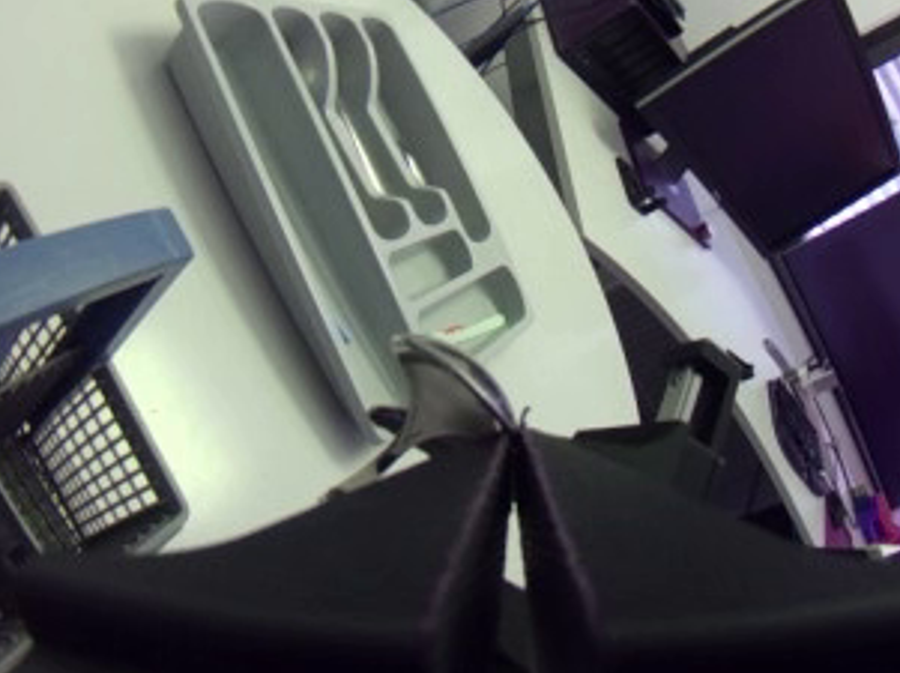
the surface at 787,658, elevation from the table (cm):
34
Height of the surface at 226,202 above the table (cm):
0
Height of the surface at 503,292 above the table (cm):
2
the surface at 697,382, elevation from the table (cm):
29
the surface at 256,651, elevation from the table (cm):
31
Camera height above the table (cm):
35
